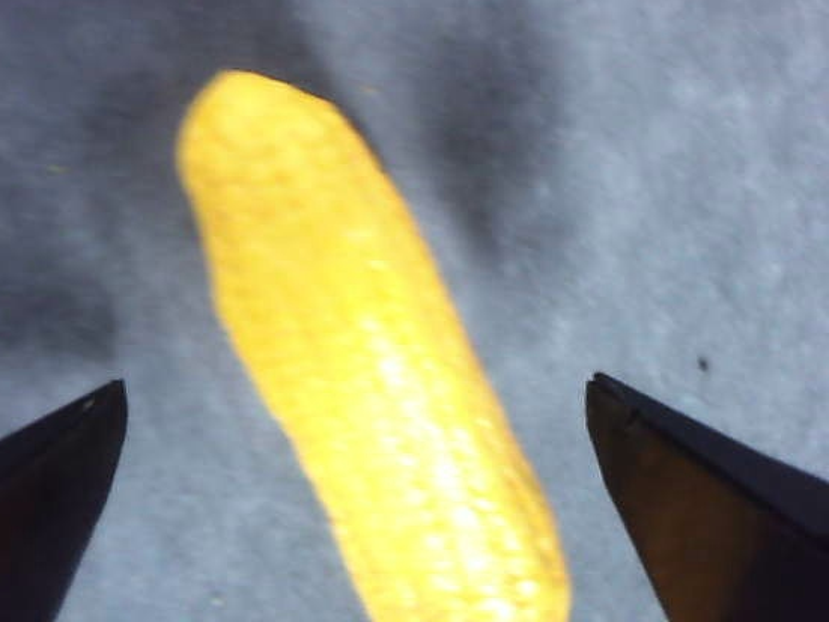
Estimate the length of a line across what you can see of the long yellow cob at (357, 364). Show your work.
Actual size ≈ 4.2 cm
Edges: (269, 409), (457, 315)
Apparent size = sqrt((457 - 269)^2 + (409 - 315)^2) = 210 px
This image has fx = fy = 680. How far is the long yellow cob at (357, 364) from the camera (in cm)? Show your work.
Depth = focal length * actual size / apparent size = 680 * 4.2 / 210 = 13.6 cm
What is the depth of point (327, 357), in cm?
12.5
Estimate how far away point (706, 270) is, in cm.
18.7
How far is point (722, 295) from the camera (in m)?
0.189
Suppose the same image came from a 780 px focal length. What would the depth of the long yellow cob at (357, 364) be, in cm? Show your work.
Depth = focal length * actual size / apparent size = 780 * 4.2 / 210 = 15.6 cm
